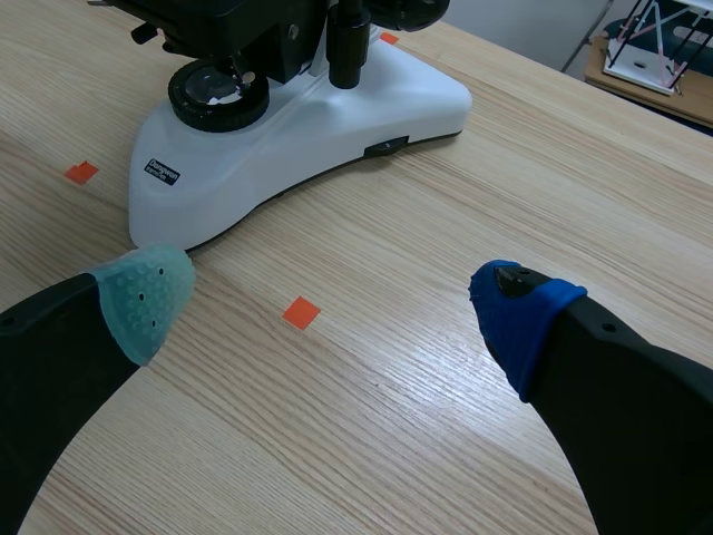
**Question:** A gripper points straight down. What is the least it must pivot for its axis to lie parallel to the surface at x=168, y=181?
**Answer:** roughly 70 deg

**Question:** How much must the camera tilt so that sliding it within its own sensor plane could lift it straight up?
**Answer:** roughly 60 deg

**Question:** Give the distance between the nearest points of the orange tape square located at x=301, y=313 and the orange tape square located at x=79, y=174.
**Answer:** roughly 19.5 centimeters

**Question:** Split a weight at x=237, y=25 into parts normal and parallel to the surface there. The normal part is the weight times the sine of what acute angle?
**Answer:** roughly 1 deg

